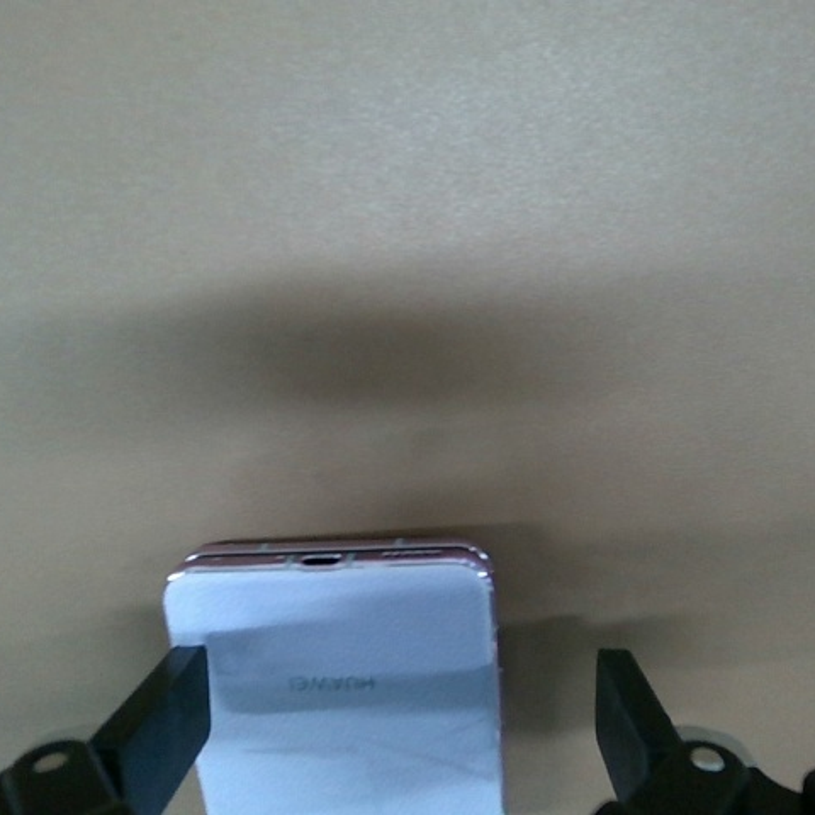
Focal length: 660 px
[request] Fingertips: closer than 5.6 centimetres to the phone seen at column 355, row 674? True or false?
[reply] True.
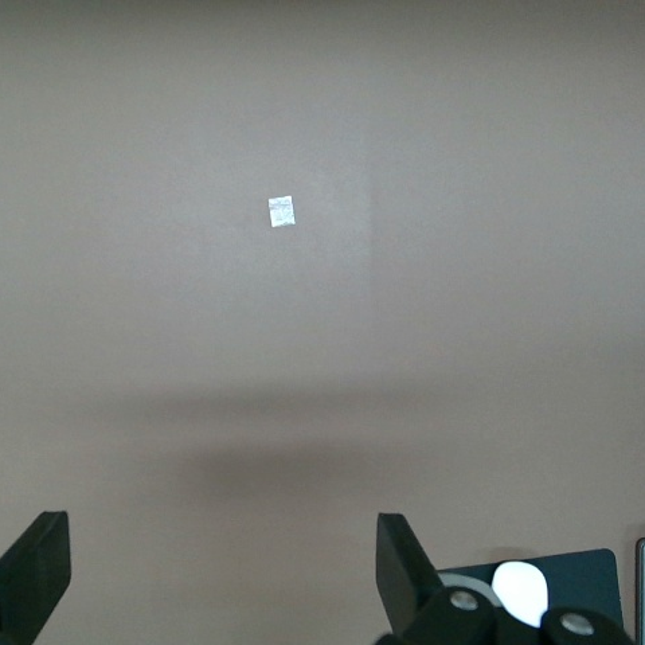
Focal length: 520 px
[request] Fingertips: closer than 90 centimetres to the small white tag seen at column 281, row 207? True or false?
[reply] True.
